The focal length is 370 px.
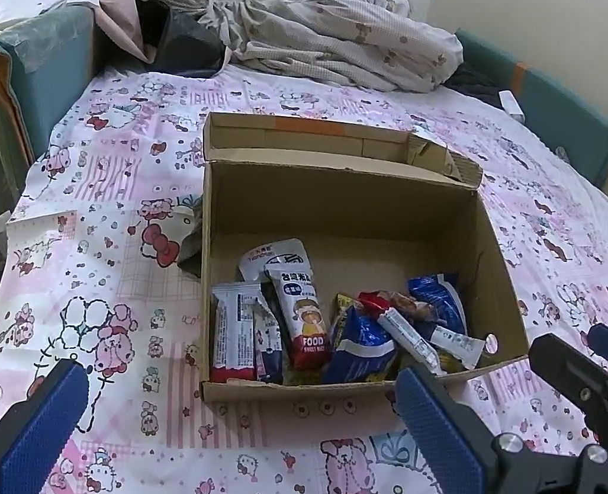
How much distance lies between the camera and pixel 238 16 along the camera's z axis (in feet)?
3.452

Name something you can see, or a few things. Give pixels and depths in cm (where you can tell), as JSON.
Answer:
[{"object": "crumpled blanket", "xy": [334, 28], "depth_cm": 93.5}, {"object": "open cardboard box", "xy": [346, 212], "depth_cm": 37.2}, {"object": "blue bag", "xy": [360, 348], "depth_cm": 27.1}, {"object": "teal padded headboard", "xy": [559, 111]}]

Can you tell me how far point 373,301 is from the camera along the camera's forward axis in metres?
0.327

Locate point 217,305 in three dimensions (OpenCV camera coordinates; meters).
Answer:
(-0.076, 0.052, 0.314)

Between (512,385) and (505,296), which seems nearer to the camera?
(505,296)

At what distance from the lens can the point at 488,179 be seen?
27.20 inches

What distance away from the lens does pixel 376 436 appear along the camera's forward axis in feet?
0.952

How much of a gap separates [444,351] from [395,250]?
0.137m

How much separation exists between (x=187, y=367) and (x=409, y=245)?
285 millimetres

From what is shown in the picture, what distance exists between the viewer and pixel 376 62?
0.988m

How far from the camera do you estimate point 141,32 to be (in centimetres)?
82.1

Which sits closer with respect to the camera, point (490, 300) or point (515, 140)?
point (490, 300)

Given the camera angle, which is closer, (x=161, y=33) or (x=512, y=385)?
(x=512, y=385)

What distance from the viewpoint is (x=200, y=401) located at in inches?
10.96

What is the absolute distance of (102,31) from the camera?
0.739 meters

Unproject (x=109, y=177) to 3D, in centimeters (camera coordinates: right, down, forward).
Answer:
(-27.7, -10.3, 46.6)

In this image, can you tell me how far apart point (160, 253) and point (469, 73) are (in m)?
1.342

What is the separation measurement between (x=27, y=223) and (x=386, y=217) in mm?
439
